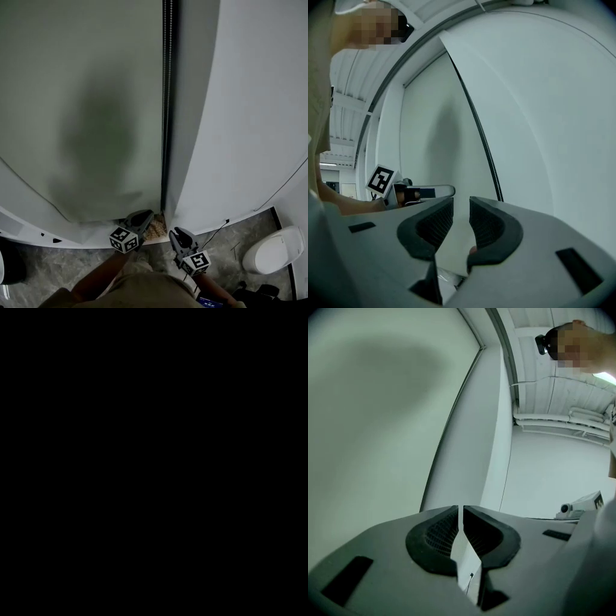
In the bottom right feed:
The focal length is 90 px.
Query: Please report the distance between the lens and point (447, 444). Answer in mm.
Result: 319 mm
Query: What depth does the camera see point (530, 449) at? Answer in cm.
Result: 145 cm
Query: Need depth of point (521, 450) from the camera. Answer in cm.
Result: 153 cm
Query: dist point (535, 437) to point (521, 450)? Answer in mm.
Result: 405 mm
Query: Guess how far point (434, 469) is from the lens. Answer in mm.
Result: 310 mm
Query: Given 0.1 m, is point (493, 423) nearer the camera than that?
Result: nope
